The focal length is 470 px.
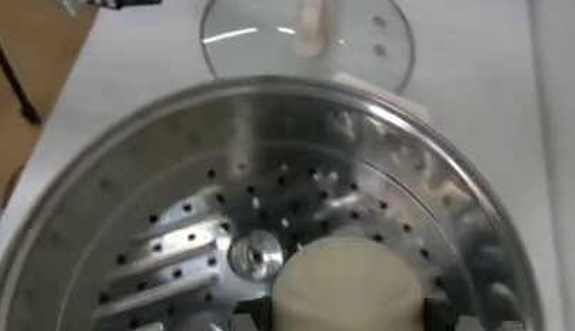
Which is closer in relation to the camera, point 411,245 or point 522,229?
point 411,245

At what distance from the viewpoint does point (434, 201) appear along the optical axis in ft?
1.101

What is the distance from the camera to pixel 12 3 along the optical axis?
1.666m

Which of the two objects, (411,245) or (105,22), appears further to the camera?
(105,22)

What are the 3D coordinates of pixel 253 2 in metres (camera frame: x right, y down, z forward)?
(-0.044, -0.224, 0.667)

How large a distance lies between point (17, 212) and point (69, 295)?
24.1 centimetres

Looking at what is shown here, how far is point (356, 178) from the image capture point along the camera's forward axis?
0.366m

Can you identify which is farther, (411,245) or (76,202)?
(411,245)

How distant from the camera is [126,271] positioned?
32.9 centimetres

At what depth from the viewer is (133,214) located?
34.7 centimetres

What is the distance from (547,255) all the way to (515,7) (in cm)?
40.0

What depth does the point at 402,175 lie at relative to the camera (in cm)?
35.1

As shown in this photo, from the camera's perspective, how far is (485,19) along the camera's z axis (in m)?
0.685

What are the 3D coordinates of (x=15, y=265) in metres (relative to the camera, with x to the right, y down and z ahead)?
(-0.147, 0.055, 0.261)

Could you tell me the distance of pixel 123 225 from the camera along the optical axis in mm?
342

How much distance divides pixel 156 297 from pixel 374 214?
0.546ft

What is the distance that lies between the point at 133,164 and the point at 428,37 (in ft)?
1.576

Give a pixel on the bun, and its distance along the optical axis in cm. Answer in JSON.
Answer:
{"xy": [348, 290], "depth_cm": 21.8}
